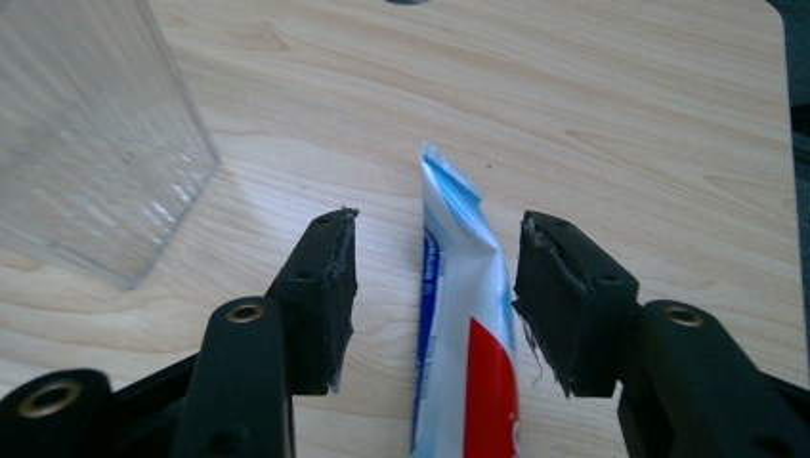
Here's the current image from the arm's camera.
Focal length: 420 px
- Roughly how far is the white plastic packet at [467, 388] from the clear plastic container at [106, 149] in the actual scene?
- 5.7 inches
